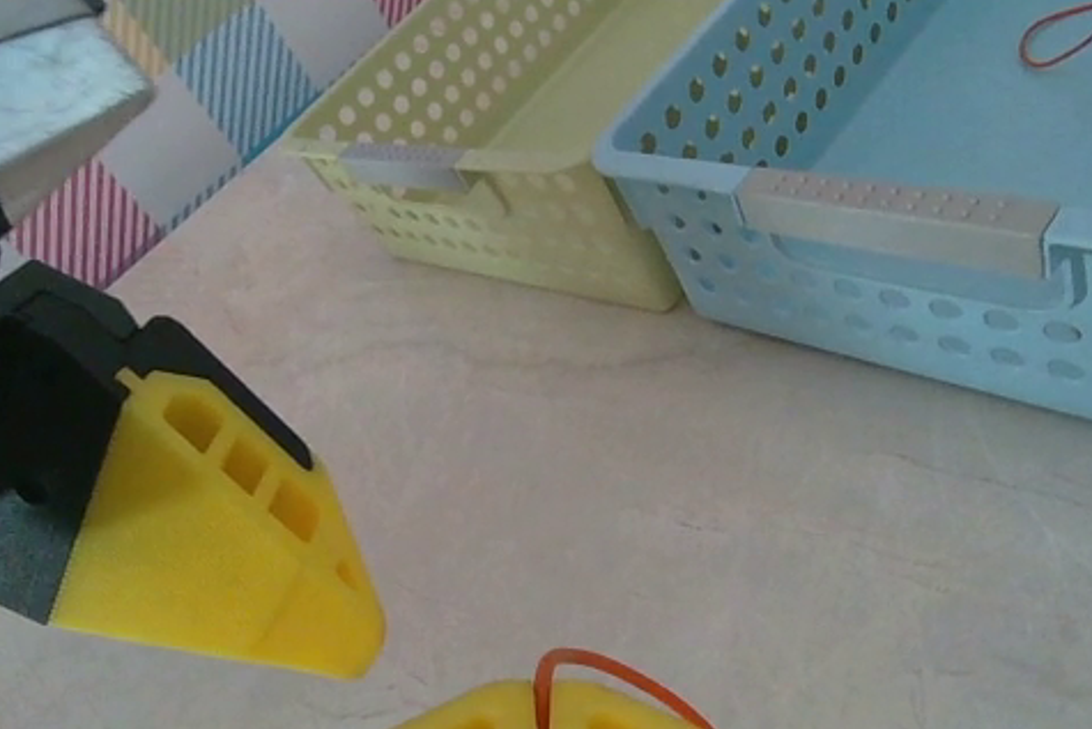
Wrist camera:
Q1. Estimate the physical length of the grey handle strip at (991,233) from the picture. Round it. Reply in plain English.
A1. The true length of the grey handle strip at (991,233), not its pixel size, is 8 centimetres.

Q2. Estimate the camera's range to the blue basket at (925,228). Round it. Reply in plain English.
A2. The distance from the camera to the blue basket at (925,228) is 21 centimetres.

